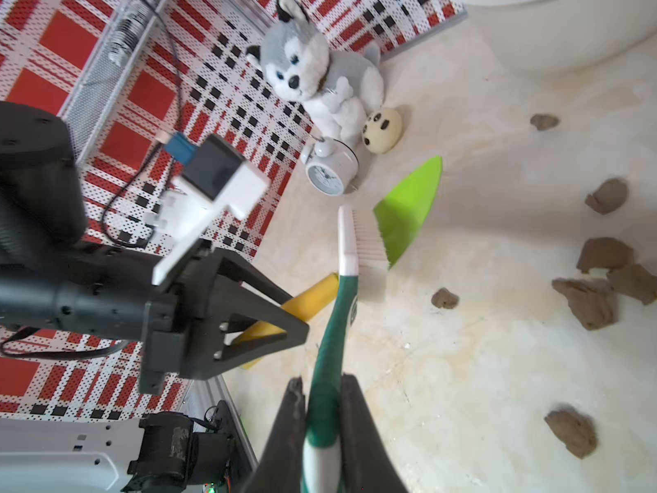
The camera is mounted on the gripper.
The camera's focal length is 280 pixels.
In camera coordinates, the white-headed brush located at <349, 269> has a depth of 14.8 centimetres.
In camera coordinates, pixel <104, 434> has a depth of 33.7 centimetres.
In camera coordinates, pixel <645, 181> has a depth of 21.0 centimetres.
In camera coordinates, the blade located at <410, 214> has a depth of 19.4 centimetres.
